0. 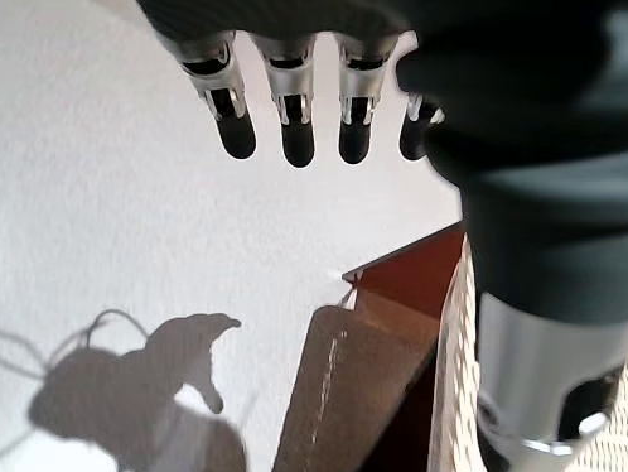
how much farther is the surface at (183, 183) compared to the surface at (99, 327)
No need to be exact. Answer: 13 cm
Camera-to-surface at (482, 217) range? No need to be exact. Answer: 6 cm
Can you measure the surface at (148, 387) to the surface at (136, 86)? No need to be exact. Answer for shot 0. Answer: 47 cm
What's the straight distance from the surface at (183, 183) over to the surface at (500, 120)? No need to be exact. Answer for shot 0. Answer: 60 cm
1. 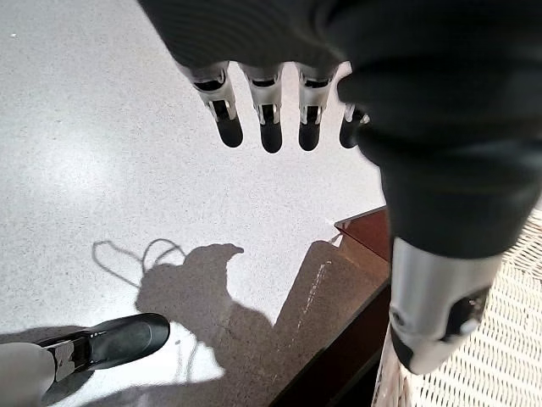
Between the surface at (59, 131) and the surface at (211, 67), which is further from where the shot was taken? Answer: the surface at (59, 131)
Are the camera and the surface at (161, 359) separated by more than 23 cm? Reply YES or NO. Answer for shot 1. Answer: YES
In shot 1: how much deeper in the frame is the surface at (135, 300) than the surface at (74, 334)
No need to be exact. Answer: 9 cm
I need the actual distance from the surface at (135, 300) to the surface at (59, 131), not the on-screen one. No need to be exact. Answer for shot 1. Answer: 35 cm
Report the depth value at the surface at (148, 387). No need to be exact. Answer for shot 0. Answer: 47 cm
